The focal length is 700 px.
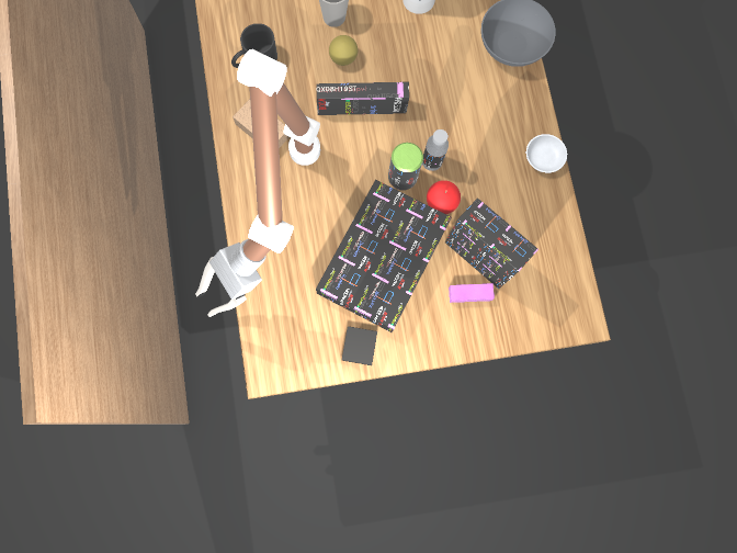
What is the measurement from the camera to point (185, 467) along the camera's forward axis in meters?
1.998

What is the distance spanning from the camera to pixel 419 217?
4.886ft

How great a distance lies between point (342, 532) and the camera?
197.8 cm

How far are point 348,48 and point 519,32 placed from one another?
1.345ft

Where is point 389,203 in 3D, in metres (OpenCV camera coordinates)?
(0.045, -0.156, 1.494)

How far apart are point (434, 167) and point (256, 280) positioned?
0.515m

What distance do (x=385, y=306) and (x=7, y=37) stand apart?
844mm

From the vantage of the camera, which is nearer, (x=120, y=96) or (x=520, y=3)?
(x=520, y=3)

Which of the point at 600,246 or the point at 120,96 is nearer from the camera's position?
the point at 120,96

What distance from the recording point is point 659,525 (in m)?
2.015

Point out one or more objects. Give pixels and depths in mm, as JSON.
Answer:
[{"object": "block", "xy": [471, 293], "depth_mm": 1491}, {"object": "bottle", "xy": [435, 150], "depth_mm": 1472}, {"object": "box", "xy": [489, 244], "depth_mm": 1359}, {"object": "bowl", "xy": [518, 32], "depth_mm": 1649}]

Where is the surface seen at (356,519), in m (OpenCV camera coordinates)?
(-0.033, 0.690, 1.987)

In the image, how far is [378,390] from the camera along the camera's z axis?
2064mm

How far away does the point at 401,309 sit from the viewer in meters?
1.447

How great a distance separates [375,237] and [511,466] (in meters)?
0.929

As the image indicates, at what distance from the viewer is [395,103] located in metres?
1.549

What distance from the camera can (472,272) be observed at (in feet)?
5.017

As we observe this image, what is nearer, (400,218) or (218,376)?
(400,218)
